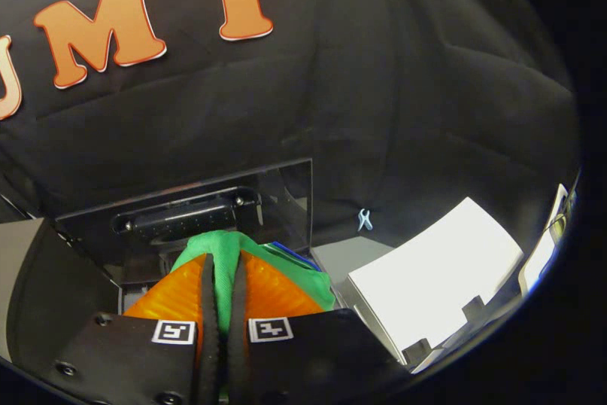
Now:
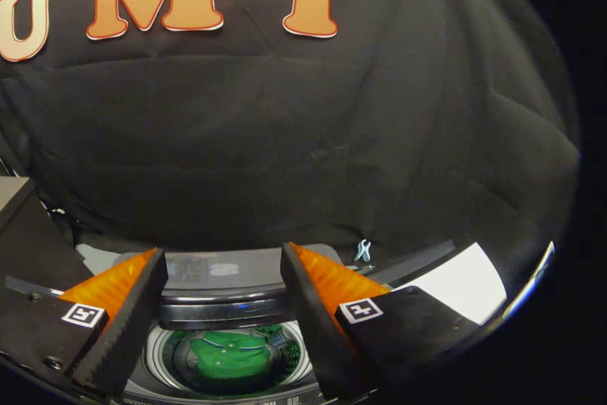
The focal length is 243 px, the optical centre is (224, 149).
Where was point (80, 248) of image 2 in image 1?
[107, 268]
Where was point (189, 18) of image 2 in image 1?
[136, 51]
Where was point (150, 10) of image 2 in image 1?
[101, 52]
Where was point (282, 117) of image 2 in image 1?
[244, 117]
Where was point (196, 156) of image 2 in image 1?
[180, 166]
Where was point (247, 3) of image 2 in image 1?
[182, 24]
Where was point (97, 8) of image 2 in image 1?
[55, 60]
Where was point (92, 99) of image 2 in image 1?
[77, 138]
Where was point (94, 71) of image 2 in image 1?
[71, 114]
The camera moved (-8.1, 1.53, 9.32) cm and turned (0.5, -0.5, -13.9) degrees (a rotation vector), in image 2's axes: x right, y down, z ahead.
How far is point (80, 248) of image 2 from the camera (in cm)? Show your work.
In image 1: (107, 268)
Lens distortion: too large to triangulate
Estimated depth ≈ 115.2 cm
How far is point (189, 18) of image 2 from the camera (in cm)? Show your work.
In image 1: (136, 51)
Lens distortion: too large to triangulate
Estimated depth ≈ 57.0 cm
